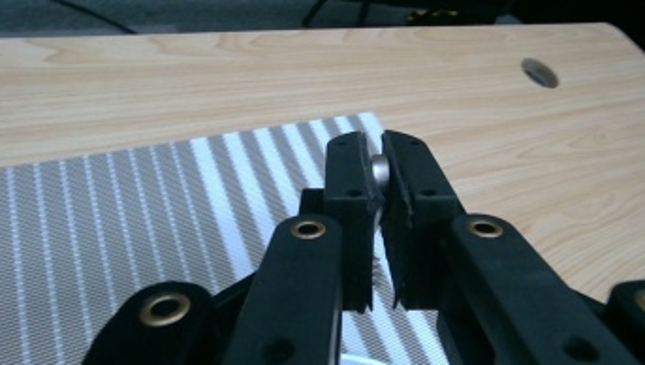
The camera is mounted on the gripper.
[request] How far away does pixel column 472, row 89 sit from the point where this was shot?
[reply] Approx. 40.8 centimeters
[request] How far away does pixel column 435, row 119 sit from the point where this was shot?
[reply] Approx. 36.7 centimeters
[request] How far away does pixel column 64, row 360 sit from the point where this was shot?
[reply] Approx. 20.4 centimeters
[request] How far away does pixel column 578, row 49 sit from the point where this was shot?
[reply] Approx. 51.7 centimeters
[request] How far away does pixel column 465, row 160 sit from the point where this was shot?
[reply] Approx. 34.6 centimeters
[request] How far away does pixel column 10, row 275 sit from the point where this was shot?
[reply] Approx. 21.9 centimeters
